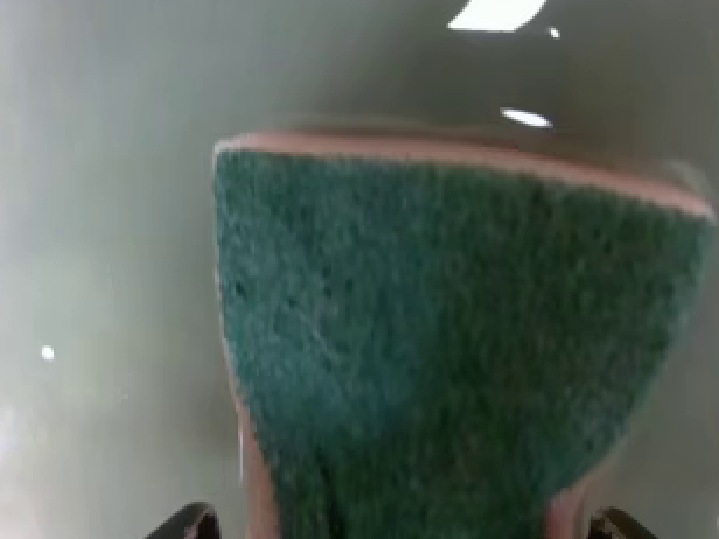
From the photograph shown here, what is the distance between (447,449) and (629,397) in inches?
0.78

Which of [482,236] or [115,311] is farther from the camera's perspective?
[115,311]

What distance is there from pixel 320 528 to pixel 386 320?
0.081 feet

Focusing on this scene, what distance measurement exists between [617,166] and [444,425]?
0.143 feet

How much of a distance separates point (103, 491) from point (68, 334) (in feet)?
0.081

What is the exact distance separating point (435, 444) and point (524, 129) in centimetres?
4.4

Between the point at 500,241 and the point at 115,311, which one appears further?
the point at 115,311

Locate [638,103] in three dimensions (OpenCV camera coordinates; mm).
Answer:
(36, -21, 96)

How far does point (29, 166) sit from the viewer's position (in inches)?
4.24

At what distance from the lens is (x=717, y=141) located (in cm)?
9.5

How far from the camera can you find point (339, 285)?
7.7 cm

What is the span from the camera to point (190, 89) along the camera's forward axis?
0.103 metres

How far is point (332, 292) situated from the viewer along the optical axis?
7.7cm

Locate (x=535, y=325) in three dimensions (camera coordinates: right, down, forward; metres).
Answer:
(0.018, 0.006, 0.075)

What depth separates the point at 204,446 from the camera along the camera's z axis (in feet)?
0.371

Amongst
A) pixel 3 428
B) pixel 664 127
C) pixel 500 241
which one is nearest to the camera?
pixel 500 241

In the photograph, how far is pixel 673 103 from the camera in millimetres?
95

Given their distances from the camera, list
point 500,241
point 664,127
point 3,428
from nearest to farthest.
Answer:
point 500,241
point 664,127
point 3,428

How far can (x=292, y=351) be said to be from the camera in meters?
0.079

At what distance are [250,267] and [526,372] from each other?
30 millimetres

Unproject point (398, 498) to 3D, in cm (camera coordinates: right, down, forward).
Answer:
(0.4, 2.4, 8.0)

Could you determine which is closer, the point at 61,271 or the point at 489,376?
the point at 489,376

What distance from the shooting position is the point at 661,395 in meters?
0.103
